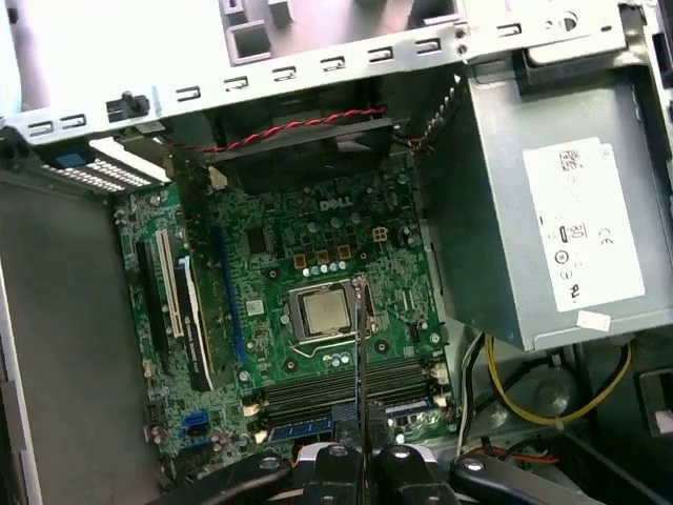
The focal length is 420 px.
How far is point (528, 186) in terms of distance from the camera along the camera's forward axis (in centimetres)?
19.8

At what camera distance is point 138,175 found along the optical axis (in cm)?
30.3

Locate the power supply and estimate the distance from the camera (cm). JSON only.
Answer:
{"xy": [526, 210], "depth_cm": 19.8}

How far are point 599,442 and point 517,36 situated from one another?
30.9cm

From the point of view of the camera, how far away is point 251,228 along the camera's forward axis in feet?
1.11

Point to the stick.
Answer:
[358, 348]

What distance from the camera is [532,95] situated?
0.656ft

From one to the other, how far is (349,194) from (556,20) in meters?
0.19

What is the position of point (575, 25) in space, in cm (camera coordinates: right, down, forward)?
(10.9, -10.5, 18.7)

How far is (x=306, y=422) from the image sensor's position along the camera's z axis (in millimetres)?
325

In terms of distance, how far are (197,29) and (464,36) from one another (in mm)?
265

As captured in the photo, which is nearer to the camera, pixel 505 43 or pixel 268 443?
pixel 505 43

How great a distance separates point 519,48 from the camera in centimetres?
18.9

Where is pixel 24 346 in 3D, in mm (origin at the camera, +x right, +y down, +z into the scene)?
(-171, 49, 227)

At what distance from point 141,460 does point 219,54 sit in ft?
1.10

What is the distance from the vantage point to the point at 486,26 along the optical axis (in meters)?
0.19

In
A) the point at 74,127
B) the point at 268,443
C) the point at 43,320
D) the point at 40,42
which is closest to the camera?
the point at 74,127

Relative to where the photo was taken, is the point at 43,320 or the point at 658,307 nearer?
the point at 658,307

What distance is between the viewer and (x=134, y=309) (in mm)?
340
